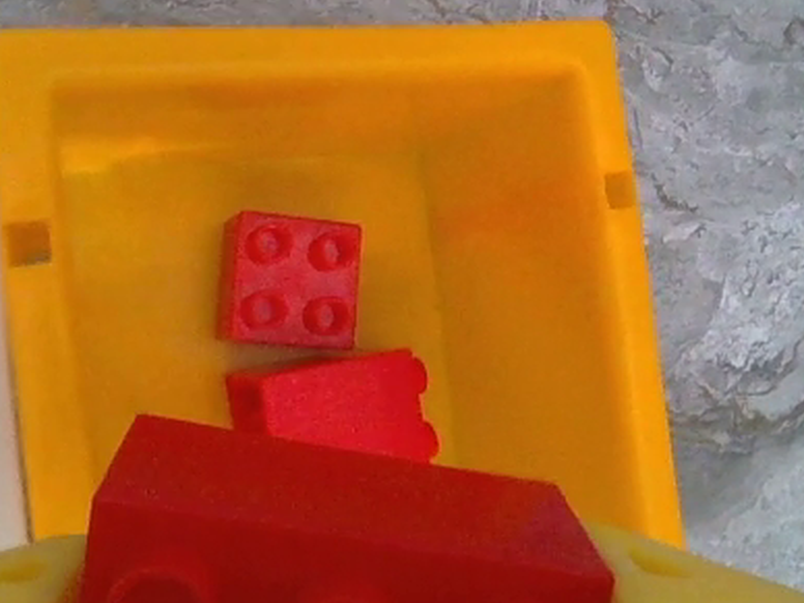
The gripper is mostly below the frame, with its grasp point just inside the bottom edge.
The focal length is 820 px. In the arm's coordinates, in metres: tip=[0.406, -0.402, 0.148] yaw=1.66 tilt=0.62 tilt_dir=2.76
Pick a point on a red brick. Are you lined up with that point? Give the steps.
Red brick: pixel (332, 583)
Where the gripper would land if lowered straight down: (321, 576)
Offset right in the image ≈ -0.007 m
Offset up in the image ≈ 0.006 m
Image right, in the arm's axes = (cos(yaw), sin(yaw)) = (cos(1.66), sin(1.66)) = (-0.089, 0.996)
Image up, in the arm's axes = (-sin(yaw), cos(yaw)) = (-0.996, -0.089)
Move = offset right × image right + offset up × image up = -0.007 × (-0.089, 0.996) + 0.006 × (-0.996, -0.089) = (-0.005, -0.008) m
Target = tip + move = (0.406, -0.402) + (-0.005, -0.008) = (0.401, -0.410) m
Length of the move = √((-0.005)² + (-0.008)²) = 0.009 m
Lined up (within 0.02 m)? 0.009 < 0.02, so yes
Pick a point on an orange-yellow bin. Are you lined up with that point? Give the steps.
Orange-yellow bin: pixel (30, 396)
Where the gripper would land if lowered straight down: (321, 576)
Offset right in the image ≈ -0.033 m
Offset up in the image ≈ 0.019 m
Image right, in the arm's axes = (cos(yaw), sin(yaw)) = (cos(1.66), sin(1.66)) = (-0.089, 0.996)
Image up, in the arm's axes = (-sin(yaw), cos(yaw)) = (-0.996, -0.089)
Move = offset right × image right + offset up × image up = -0.033 × (-0.089, 0.996) + 0.019 × (-0.996, -0.089) = (-0.016, -0.035) m
Target = tip + move = (0.406, -0.402) + (-0.016, -0.035) = (0.390, -0.437) m
Length of the move = √((-0.016)² + (-0.035)²) = 0.038 m
Lined up (within 0.02 m)? 0.038 ≥ 0.02, so no
